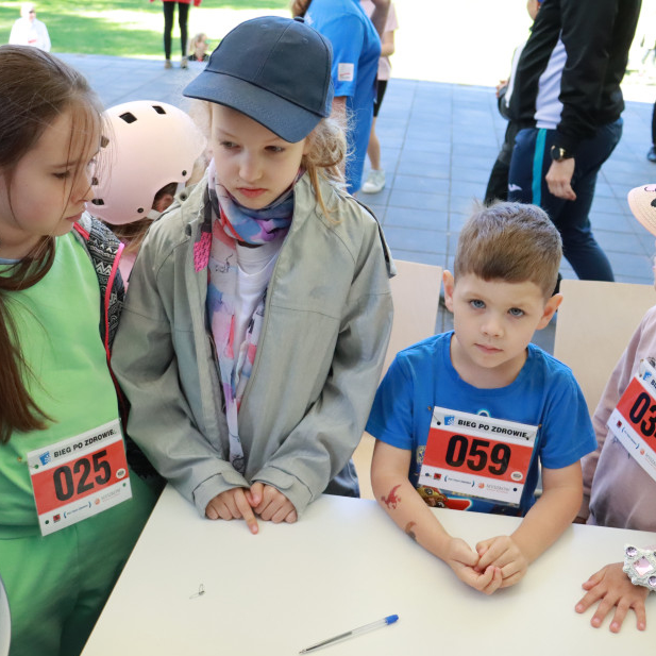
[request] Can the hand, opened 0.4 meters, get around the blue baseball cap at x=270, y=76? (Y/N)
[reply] Y
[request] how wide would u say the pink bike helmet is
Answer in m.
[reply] ~0.2 meters
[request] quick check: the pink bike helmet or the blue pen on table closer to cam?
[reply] the blue pen on table
